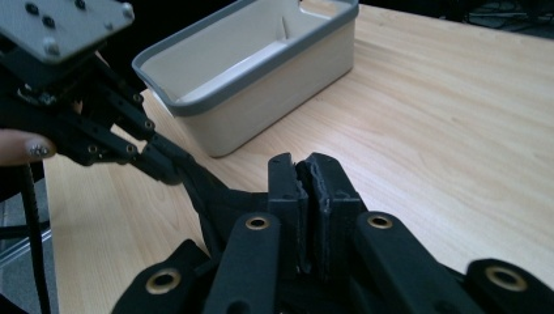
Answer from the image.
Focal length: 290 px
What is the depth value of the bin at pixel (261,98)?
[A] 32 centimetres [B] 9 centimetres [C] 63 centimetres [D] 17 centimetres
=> [A] 32 centimetres
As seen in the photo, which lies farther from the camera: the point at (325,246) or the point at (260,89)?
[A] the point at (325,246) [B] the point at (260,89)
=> [B] the point at (260,89)
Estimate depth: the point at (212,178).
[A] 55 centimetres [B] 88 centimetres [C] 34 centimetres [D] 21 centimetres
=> [D] 21 centimetres
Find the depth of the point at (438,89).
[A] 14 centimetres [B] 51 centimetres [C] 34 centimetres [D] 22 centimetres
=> [C] 34 centimetres
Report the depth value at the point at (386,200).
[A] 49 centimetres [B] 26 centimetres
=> [B] 26 centimetres
